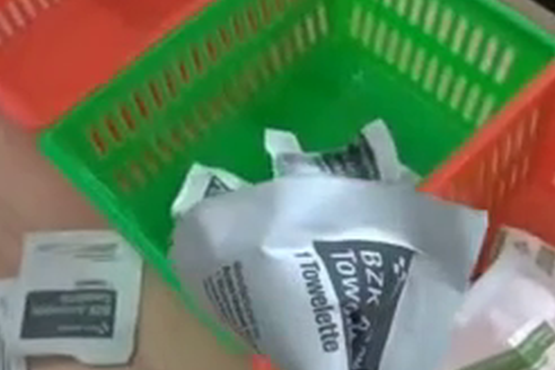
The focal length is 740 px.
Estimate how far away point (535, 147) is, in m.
0.264
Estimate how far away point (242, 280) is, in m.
0.106
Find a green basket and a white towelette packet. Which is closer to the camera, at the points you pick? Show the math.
Green basket: pixel (350, 37), depth ≈ 31.7 cm
White towelette packet: pixel (326, 260), depth ≈ 10.8 cm
Depths: 10.8 < 31.7
Closer: white towelette packet
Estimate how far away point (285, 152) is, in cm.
29.2
